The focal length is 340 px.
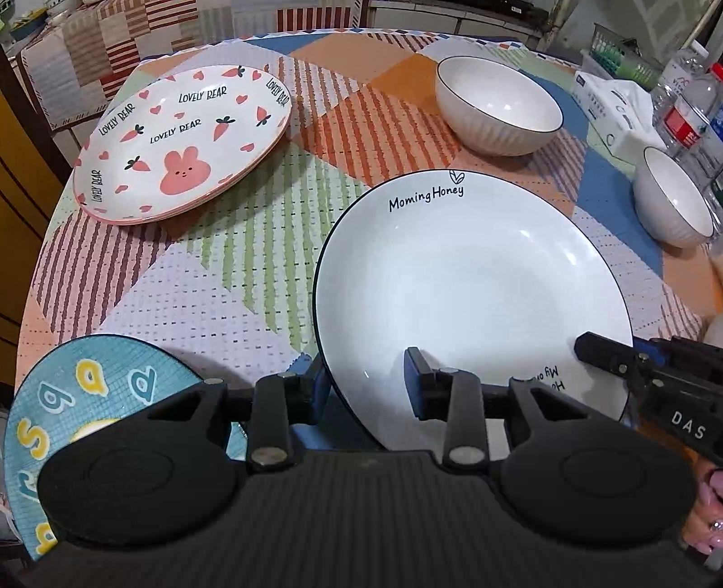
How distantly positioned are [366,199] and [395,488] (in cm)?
16.7

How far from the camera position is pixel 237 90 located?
0.895ft

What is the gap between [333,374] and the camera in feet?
0.473

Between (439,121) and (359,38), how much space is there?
215mm

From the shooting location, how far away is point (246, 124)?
0.261m

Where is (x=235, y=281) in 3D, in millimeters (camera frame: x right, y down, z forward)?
(-82, 0, 203)

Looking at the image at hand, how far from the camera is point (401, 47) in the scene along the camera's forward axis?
37.6 cm

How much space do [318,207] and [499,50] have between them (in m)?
0.450

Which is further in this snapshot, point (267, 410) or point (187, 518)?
point (267, 410)

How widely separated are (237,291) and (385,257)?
94 mm

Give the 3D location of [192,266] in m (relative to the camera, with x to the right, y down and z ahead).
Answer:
(-0.116, -0.009, 0.205)

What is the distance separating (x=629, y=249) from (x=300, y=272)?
30.2 cm

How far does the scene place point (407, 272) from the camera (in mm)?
195

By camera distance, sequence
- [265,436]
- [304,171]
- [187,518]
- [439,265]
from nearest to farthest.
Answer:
[187,518]
[265,436]
[439,265]
[304,171]

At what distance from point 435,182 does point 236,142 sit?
0.546ft

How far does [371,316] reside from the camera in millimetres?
176

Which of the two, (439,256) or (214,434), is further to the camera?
(439,256)

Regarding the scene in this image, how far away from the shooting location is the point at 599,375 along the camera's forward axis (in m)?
0.165

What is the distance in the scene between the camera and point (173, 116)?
0.264m

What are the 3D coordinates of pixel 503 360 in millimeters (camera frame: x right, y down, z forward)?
(79, 46, 178)

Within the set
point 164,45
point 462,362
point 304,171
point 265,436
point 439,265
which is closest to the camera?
point 265,436

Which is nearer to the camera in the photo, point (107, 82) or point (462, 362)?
point (462, 362)

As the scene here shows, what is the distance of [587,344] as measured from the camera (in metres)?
0.168
